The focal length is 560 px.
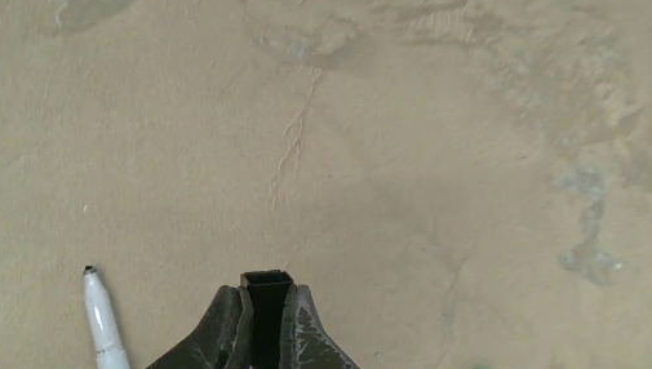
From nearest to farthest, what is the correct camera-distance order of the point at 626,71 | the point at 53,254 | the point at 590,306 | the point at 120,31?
the point at 53,254, the point at 120,31, the point at 590,306, the point at 626,71

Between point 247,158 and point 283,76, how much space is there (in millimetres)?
38

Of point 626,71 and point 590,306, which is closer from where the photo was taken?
point 590,306

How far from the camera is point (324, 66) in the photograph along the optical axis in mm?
238

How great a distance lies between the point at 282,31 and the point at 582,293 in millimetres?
183

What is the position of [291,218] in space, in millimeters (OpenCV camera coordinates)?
(-14, 14, 220)

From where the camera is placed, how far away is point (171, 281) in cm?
19.8

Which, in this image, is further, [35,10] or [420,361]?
[420,361]

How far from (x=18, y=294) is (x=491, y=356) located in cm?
18.8

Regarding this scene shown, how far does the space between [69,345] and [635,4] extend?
327 mm

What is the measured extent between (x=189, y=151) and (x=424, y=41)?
0.395ft

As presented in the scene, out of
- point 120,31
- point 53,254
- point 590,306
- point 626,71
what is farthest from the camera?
point 626,71

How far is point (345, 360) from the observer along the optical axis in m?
0.092

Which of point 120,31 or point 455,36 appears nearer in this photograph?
point 120,31

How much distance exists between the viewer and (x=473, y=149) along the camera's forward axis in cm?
25.7

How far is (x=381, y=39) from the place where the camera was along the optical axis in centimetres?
25.1

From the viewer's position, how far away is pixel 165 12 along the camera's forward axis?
8.57 inches

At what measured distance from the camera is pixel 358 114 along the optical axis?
0.786 ft

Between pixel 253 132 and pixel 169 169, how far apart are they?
0.036 metres

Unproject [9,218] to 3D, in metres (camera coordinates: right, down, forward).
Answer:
(-0.108, 0.012, 0.183)

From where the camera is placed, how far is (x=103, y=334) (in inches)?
7.08

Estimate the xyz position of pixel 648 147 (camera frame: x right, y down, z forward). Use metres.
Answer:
(0.168, -0.019, 0.298)

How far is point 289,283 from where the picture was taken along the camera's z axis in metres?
0.146
